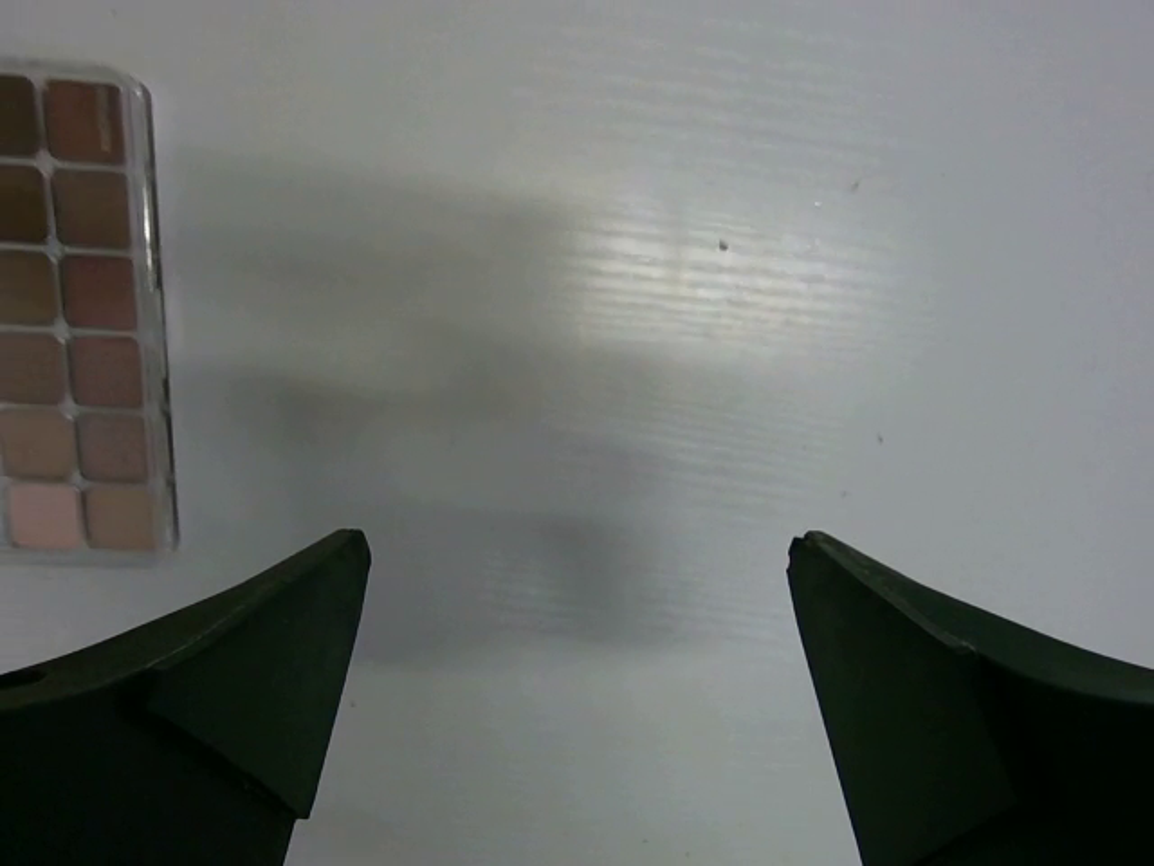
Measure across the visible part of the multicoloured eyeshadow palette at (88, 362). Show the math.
True span ~ 13.3 cm
Endpoints: (88, 67), (88, 560)
Apparent span = 560 - 67 = 493 px
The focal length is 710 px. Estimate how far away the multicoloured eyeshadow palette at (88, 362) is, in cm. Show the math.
Distance from the camera = focal length * true span / apparent span = 710 * 13.3 / 493 = 19.2 cm
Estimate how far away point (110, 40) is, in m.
0.176
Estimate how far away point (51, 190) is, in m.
0.180
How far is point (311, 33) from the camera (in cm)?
18.0
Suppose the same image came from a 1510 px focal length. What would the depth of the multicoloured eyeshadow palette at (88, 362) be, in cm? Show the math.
Distance from the camera = focal length * true span / apparent span = 1510 * 13.3 / 493 = 40.7 cm
